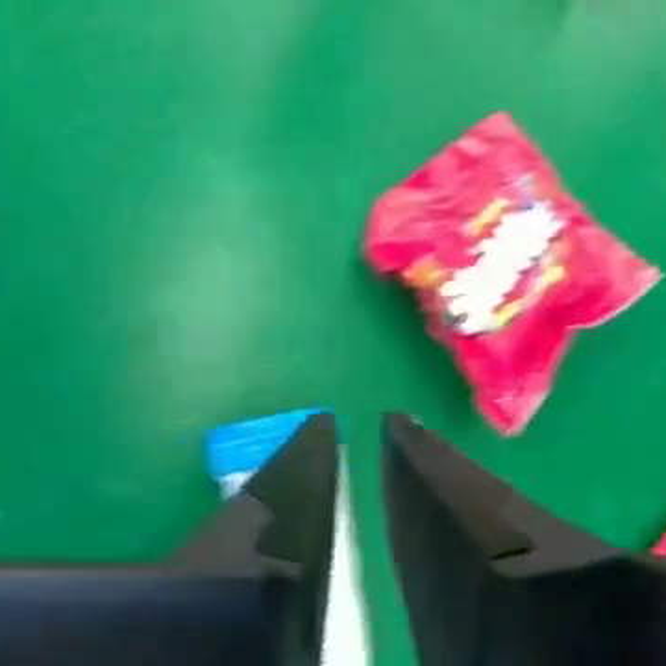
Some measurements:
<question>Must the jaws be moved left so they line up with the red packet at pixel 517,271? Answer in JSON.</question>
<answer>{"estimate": false}</answer>
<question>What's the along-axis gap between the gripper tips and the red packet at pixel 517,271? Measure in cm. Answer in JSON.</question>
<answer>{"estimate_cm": 6.8}</answer>
